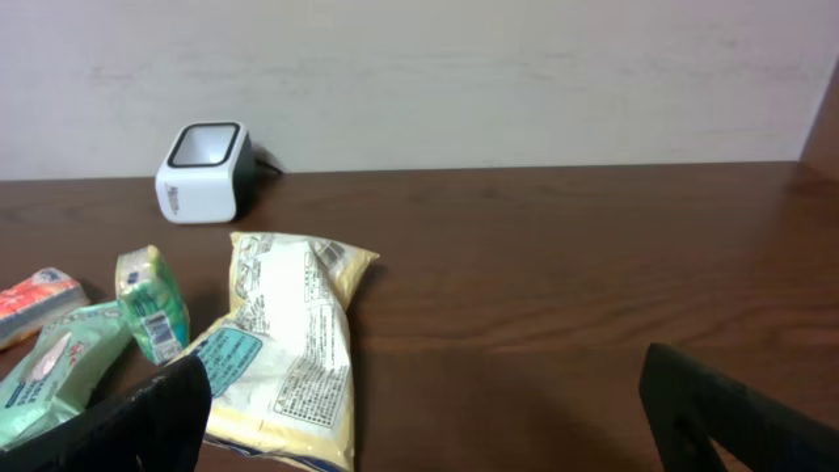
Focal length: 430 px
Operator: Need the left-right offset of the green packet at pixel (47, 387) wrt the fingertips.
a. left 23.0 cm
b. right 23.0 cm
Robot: a. left 23.0 cm
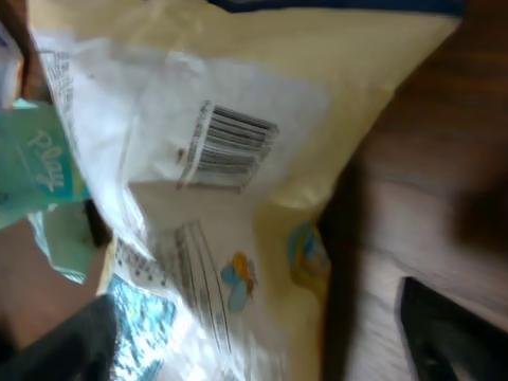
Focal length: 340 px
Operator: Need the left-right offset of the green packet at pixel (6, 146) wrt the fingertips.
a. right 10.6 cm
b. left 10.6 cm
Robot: b. left 10.6 cm
